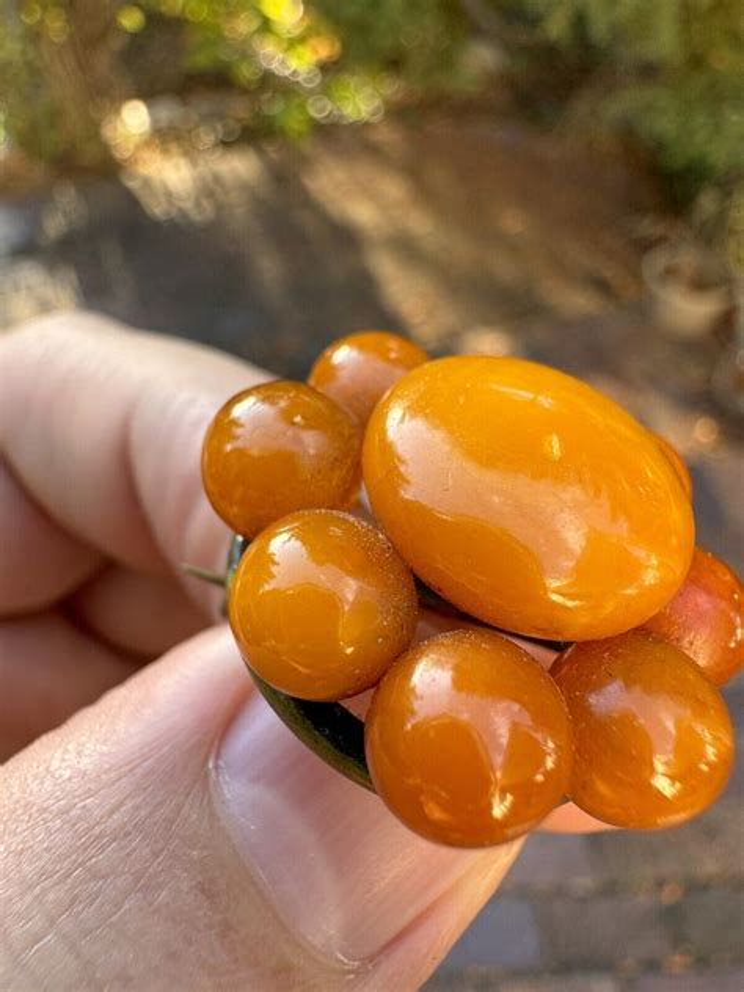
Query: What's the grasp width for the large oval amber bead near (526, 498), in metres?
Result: ~0.015 metres
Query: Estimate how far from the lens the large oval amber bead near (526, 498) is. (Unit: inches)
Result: ~3.4 inches
